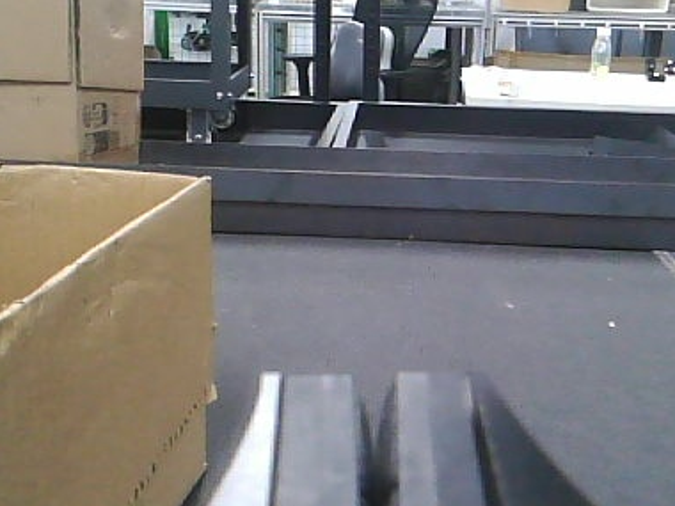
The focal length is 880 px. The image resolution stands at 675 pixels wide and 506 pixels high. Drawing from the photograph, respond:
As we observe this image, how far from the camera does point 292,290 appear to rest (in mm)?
871

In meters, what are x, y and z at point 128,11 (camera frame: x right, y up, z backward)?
(-0.275, 0.319, -1.152)

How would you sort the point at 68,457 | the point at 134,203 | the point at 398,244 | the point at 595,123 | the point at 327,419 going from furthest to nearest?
1. the point at 595,123
2. the point at 398,244
3. the point at 134,203
4. the point at 68,457
5. the point at 327,419

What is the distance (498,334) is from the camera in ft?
2.58

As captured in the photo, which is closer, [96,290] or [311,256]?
[96,290]

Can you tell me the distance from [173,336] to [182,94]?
1.23 meters

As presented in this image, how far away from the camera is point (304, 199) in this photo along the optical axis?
100.0cm

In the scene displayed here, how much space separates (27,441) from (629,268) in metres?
0.71

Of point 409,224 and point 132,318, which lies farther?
point 409,224

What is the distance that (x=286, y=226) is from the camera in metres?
1.02

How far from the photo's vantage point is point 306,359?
742 millimetres

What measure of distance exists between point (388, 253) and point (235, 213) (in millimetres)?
187

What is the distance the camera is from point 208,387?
56.4 cm

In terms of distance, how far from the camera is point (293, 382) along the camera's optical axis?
0.10 meters

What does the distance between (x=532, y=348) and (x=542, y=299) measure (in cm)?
10.7

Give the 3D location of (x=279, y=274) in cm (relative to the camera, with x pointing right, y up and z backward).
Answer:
(-5.9, -2.1, -90.5)

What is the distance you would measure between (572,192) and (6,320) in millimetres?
752

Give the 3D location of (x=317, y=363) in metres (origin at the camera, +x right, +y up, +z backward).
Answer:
(-0.017, -0.091, -0.738)

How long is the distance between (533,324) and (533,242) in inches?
8.42

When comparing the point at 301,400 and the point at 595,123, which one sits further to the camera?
the point at 595,123

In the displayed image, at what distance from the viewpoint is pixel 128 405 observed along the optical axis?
1.455 ft

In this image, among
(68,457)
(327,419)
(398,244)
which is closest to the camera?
(327,419)

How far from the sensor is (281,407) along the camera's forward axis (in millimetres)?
99
